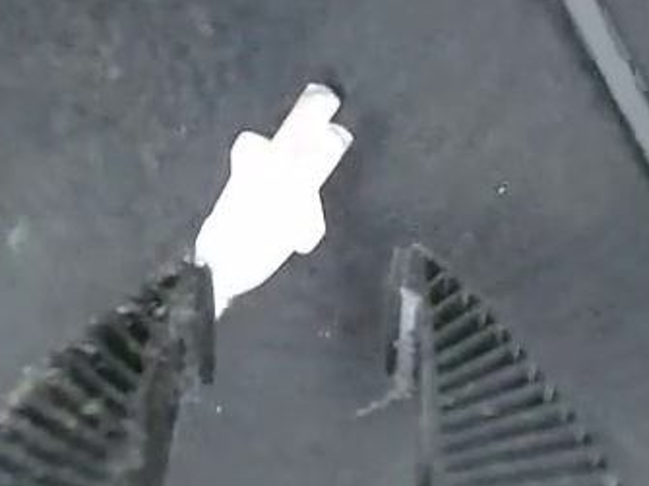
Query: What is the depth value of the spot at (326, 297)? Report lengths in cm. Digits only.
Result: 16.3
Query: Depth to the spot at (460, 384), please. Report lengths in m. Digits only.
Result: 0.105
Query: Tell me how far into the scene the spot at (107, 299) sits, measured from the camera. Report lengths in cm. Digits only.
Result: 16.2
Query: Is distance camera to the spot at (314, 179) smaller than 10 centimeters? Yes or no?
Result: no
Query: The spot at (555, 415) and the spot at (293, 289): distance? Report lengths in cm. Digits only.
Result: 6.9
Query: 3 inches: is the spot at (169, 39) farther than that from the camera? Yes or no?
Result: yes
